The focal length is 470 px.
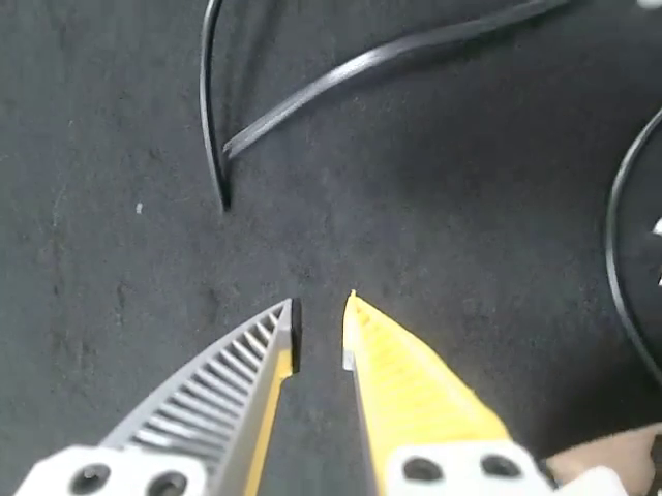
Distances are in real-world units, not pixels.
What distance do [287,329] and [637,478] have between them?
0.143 meters

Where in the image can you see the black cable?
(341, 72)

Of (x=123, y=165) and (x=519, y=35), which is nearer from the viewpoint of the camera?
(x=519, y=35)

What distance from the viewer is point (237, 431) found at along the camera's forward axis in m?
0.084

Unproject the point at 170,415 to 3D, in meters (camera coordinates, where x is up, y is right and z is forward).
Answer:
(-0.032, -0.028, 0.088)

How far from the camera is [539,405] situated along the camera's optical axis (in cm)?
17.2

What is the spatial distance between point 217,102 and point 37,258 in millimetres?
113

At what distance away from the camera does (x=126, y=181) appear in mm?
194

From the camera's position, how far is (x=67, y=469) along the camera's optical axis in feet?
0.233

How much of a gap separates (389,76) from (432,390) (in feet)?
0.353

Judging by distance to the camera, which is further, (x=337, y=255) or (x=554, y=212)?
(x=337, y=255)

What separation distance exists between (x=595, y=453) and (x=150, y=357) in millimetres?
180

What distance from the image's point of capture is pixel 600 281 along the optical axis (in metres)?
0.158

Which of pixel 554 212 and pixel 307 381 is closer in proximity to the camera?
pixel 554 212

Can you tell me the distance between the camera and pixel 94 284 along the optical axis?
0.209 metres

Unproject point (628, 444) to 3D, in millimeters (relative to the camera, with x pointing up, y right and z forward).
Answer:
(-71, 108, 164)

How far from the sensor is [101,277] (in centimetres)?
20.7

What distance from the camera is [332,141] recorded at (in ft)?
0.557
